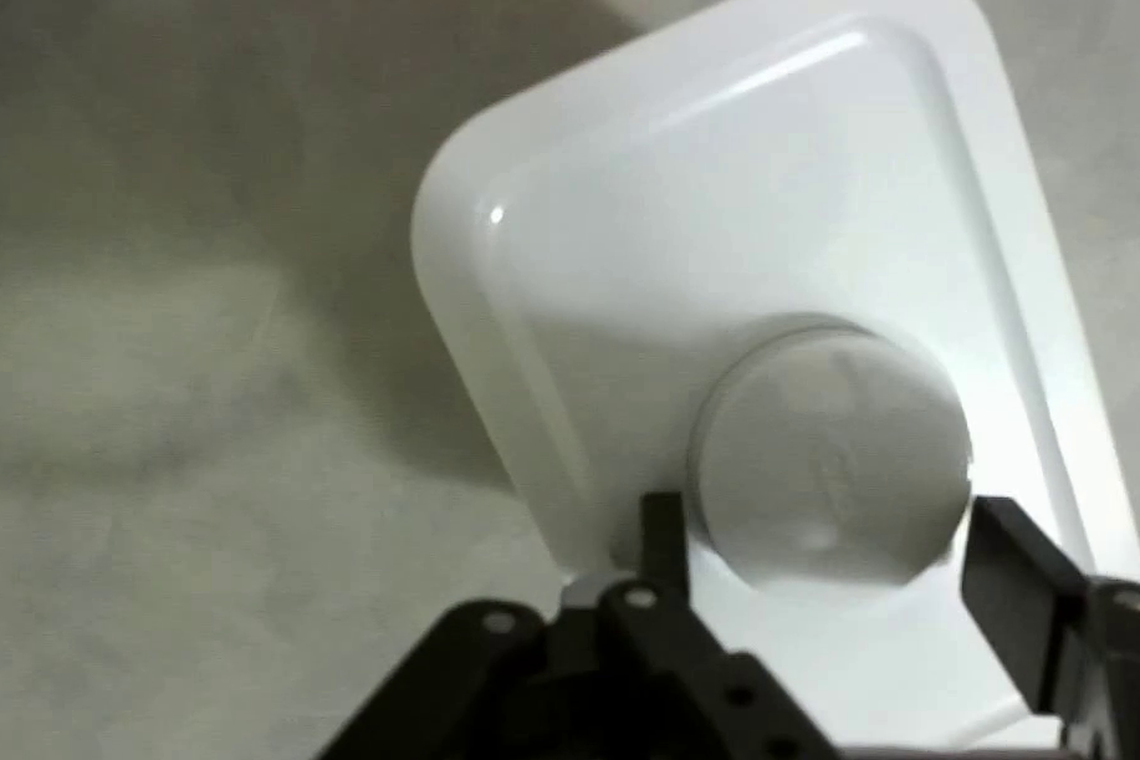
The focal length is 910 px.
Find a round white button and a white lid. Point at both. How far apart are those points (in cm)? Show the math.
Round white button: at (833, 457), depth ≈ 15.9 cm
White lid: at (745, 218), depth ≈ 15.7 cm
Offset across the image ≈ 4.4 cm
Depth offset = 15.9 − 15.7 = 0.2 cm
Total distance = √(offset across the image² + depth offset²) = √(4.4² + 0.2²) = 4.4 cm
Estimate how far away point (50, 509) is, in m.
0.314
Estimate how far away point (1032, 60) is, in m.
0.310
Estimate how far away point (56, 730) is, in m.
0.338
